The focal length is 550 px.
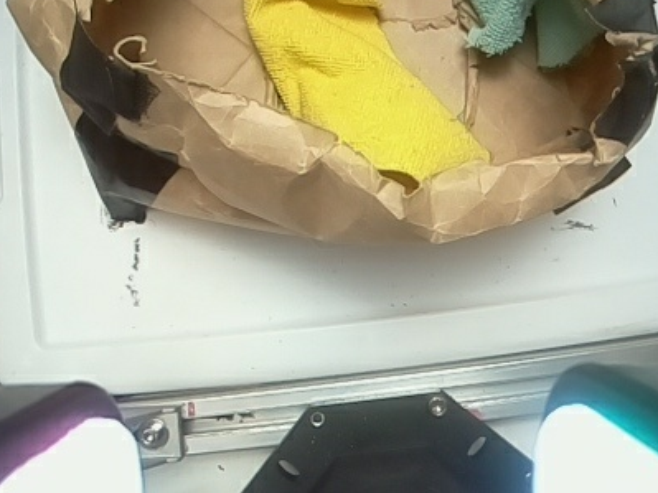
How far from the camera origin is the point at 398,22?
0.966 ft

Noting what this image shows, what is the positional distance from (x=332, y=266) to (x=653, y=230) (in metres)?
0.171

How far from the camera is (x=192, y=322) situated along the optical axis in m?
0.284

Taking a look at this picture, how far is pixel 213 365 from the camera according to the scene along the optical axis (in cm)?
28.2

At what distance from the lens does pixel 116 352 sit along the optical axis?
0.283m

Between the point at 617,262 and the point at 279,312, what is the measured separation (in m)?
0.178

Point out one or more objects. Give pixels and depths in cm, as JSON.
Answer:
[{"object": "yellow cloth", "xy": [347, 50], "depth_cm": 27.2}]

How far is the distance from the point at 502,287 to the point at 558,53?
0.395 feet

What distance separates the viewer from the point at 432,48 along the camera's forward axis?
11.49 inches

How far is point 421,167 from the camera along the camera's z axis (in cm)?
25.6

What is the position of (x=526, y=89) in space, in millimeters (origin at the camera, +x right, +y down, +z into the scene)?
(104, -82, 282)

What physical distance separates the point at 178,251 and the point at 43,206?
8.0cm

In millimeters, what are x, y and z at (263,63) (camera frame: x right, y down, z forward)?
(-36, -101, 295)

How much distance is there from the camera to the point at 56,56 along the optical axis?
0.203 m

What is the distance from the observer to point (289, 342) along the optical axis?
28.2cm
